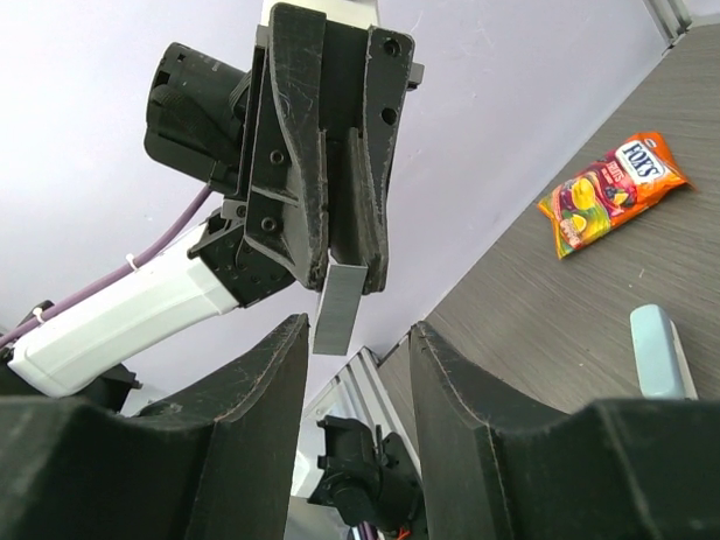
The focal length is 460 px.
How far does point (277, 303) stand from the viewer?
0.745m

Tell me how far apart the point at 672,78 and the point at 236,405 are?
75.9 cm

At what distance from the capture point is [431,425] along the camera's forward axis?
0.321 ft

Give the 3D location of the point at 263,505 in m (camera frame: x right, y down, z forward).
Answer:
(-0.018, 0.044, 0.085)

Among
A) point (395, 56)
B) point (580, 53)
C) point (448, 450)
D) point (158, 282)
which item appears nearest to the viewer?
point (448, 450)

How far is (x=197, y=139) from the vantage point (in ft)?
0.874

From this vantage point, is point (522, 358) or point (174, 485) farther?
point (522, 358)

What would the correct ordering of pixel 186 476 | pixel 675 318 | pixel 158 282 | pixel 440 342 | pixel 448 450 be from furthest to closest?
pixel 675 318 → pixel 158 282 → pixel 440 342 → pixel 448 450 → pixel 186 476

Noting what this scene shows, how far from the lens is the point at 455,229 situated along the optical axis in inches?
29.57

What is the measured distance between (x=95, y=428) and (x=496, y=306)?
61.7cm

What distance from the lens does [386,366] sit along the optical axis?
72.5 centimetres

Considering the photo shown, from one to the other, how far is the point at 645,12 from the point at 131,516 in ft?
2.953

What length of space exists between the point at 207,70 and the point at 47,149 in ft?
1.488

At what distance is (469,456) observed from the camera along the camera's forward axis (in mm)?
63

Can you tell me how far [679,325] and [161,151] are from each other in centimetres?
45.8

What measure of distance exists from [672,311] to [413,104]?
42.8 cm

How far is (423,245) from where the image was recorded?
75.1cm

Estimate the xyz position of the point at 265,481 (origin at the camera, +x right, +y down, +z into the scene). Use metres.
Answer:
(-0.018, 0.040, 0.087)

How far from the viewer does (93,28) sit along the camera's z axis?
1.802 feet

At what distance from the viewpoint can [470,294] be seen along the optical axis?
2.205 feet

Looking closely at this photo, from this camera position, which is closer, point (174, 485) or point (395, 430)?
point (174, 485)

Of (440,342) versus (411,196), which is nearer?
(440,342)

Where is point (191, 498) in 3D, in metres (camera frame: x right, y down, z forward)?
(-0.021, 0.029, 0.058)
